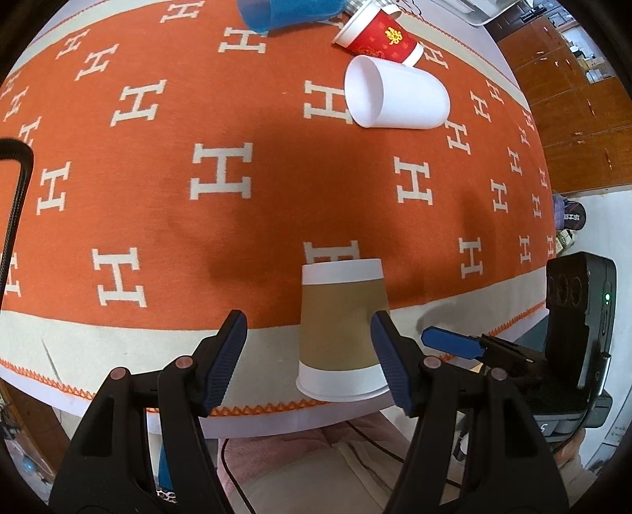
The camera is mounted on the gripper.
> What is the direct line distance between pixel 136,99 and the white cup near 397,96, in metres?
0.232 metres
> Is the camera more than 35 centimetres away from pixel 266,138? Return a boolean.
false
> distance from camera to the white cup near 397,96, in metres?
0.161 metres
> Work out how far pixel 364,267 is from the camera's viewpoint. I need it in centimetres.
13.6 centimetres
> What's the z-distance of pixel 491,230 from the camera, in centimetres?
26.4 centimetres
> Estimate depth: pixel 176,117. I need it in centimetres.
16.1 centimetres
